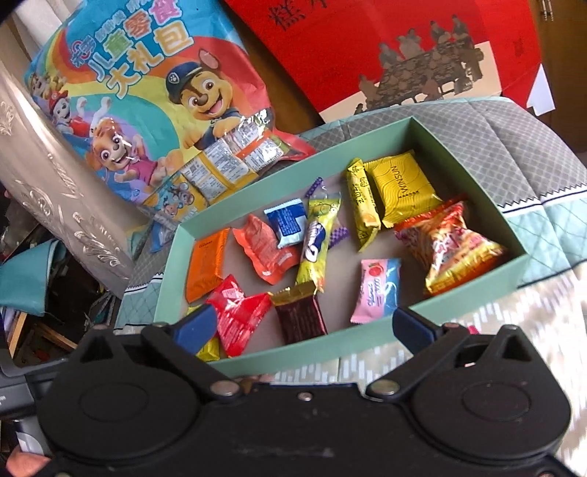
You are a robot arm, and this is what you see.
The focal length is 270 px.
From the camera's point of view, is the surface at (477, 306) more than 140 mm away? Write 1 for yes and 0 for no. 1
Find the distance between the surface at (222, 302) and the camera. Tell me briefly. Around 276 mm.
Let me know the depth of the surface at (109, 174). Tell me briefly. About 407 mm.
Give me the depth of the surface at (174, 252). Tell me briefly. It's about 373 mm away.
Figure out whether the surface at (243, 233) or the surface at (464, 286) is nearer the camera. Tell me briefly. The surface at (464, 286) is nearer.
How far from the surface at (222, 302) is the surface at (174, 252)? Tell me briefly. I get 151 mm.
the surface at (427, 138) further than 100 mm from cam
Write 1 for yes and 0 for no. 1
